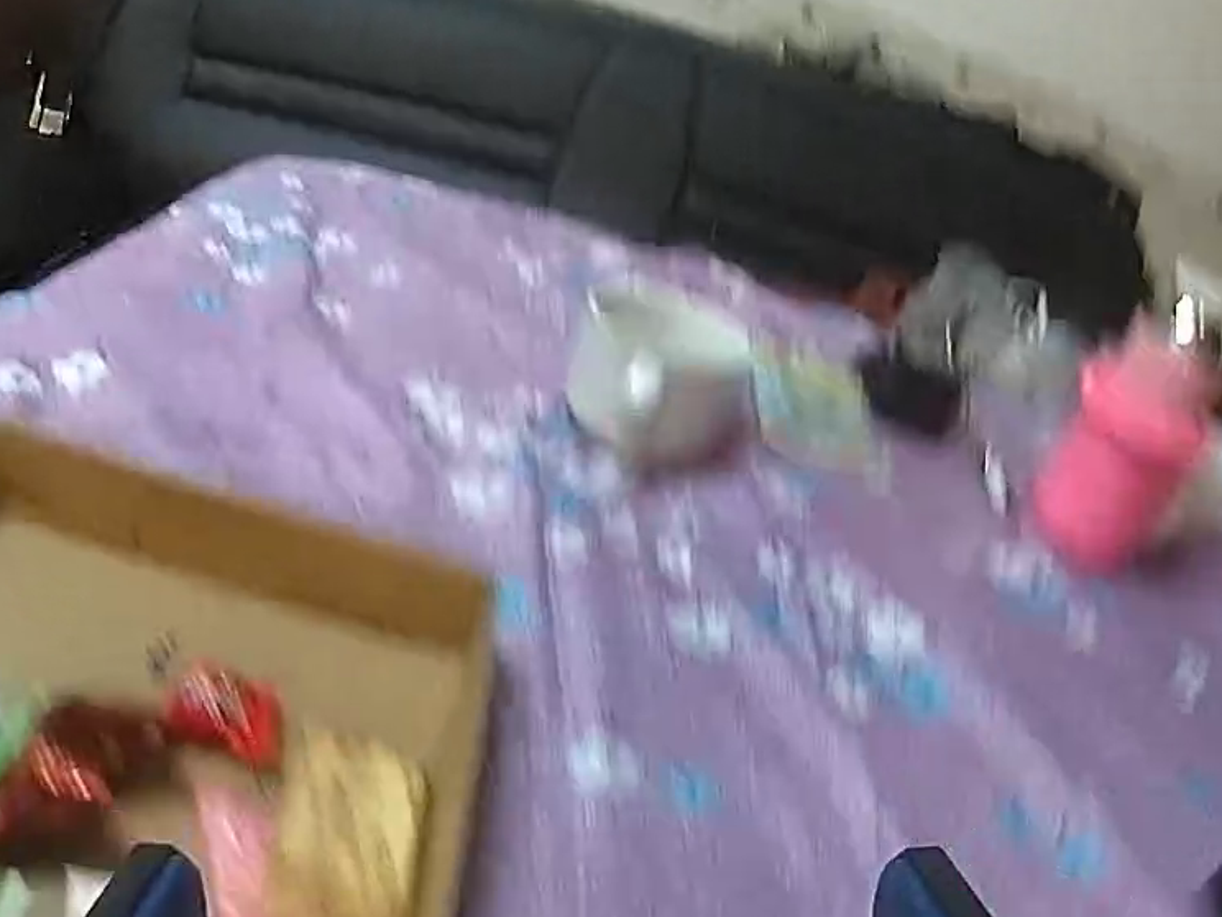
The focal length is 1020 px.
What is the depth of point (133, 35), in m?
1.336
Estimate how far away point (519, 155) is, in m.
1.406
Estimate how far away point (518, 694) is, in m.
0.343
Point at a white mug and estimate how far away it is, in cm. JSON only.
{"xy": [664, 364], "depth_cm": 44.4}
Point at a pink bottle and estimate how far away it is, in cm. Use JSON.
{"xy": [1139, 431], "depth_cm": 49.3}
